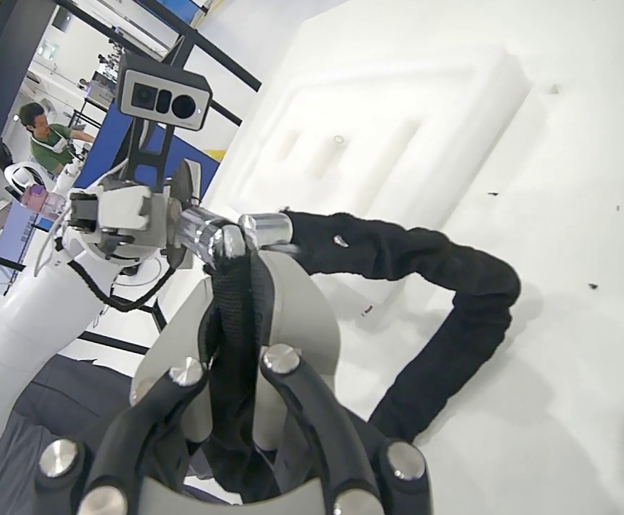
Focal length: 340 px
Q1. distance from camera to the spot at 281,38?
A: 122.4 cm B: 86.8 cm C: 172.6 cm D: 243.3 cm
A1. D

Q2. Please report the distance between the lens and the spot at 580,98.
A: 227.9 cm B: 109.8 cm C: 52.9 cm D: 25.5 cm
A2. D

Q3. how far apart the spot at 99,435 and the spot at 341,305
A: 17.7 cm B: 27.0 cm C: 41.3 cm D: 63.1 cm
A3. B

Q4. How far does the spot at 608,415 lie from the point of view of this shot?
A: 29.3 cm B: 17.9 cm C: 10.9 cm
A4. B

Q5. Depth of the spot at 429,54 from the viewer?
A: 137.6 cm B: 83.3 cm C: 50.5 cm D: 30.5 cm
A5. D

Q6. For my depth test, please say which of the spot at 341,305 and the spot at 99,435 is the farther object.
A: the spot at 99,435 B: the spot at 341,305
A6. B

